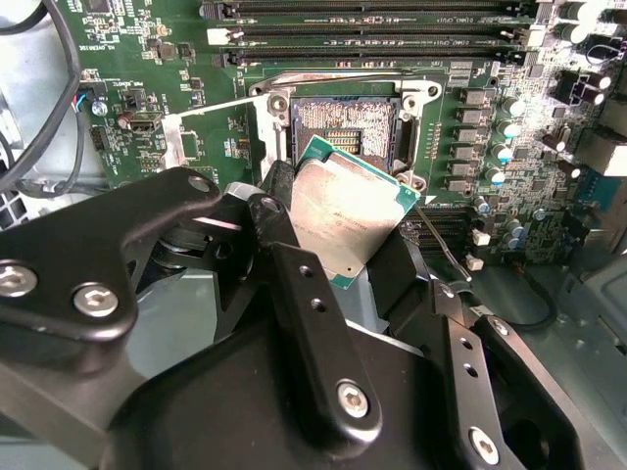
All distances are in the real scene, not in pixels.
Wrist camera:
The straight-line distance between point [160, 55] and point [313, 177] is 12 cm.
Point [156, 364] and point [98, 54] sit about 16 cm from each other.
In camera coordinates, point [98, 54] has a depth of 20 cm.
